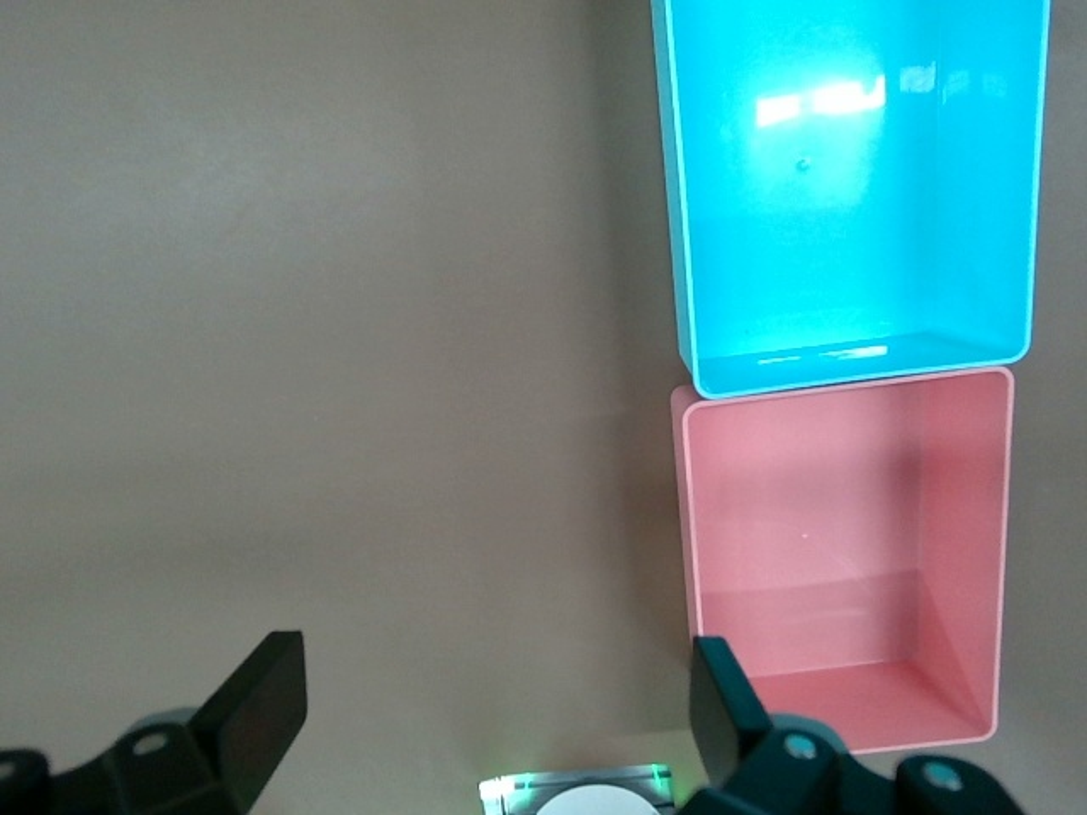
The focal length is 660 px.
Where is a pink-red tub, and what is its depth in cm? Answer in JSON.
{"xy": [843, 508], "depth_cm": 59.9}
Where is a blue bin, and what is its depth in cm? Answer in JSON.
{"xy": [855, 140], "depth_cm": 52.6}
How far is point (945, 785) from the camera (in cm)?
9.3
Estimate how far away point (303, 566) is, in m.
0.602
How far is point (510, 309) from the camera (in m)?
0.549
